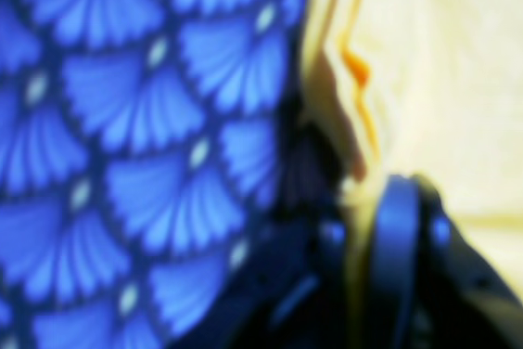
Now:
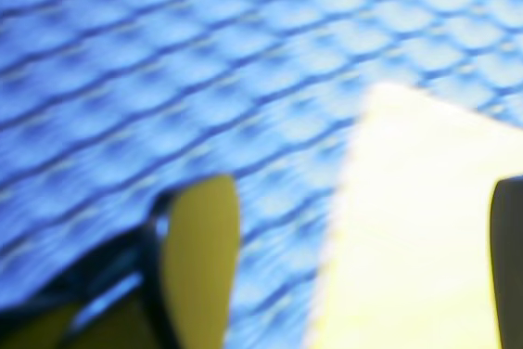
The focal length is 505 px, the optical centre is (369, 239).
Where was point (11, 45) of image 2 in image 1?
out of view
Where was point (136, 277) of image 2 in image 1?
on the gripper
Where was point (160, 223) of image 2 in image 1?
moved
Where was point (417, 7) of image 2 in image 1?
out of view
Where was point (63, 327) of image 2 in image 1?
on the gripper
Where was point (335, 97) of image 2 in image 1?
out of view
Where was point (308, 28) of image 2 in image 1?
out of view
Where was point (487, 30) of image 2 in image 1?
out of view
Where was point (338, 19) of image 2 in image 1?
out of view
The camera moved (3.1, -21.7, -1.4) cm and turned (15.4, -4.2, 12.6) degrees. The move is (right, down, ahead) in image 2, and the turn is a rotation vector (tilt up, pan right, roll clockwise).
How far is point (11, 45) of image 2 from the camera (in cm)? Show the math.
In image 1: out of view, so can't triangulate
Depth ≈ 24.4 cm
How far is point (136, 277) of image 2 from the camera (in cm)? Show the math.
In image 1: it moves with the camera, so can't triangulate
Depth ≈ 8.0 cm
